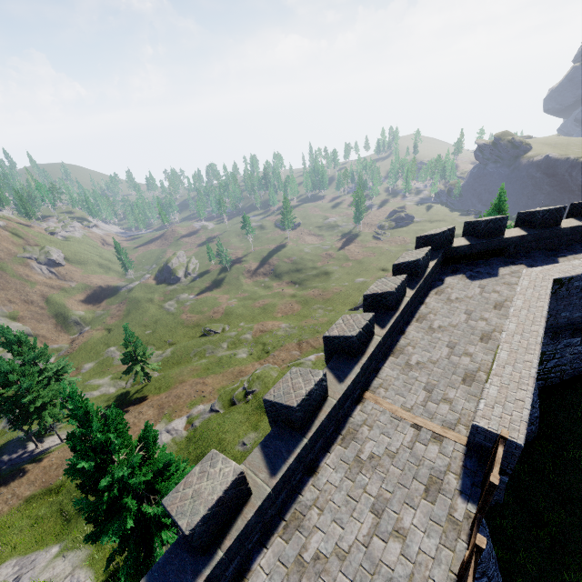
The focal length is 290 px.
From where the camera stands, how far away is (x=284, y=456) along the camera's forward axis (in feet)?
22.5

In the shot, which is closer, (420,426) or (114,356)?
(420,426)

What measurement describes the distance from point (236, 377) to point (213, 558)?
119ft

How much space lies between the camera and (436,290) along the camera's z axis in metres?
13.5

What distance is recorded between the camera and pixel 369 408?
28.8ft

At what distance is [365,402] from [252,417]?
21.9 m

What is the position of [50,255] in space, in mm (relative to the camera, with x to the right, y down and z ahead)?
(-65402, -9520, 79125)

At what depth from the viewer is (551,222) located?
49.0 ft

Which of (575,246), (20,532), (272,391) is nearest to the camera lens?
(272,391)

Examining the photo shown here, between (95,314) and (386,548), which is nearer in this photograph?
(386,548)

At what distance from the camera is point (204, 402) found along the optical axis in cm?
3662

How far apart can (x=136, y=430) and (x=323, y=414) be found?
33985mm

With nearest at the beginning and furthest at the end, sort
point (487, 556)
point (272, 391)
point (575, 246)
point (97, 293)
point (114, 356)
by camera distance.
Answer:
point (272, 391) < point (487, 556) < point (575, 246) < point (114, 356) < point (97, 293)

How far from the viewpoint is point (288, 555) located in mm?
6113

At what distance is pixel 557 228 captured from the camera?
14820 mm

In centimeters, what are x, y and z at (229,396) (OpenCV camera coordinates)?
(-678, 1171, 3216)

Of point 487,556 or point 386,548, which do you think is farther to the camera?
point 487,556

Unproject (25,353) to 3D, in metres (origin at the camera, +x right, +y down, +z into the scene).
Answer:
(-30.57, 7.18, 33.56)

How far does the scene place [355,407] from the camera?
8875 millimetres

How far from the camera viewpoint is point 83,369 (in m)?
53.9

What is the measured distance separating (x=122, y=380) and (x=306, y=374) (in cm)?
4951

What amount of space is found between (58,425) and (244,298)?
41.8 metres

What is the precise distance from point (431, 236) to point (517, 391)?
882 centimetres
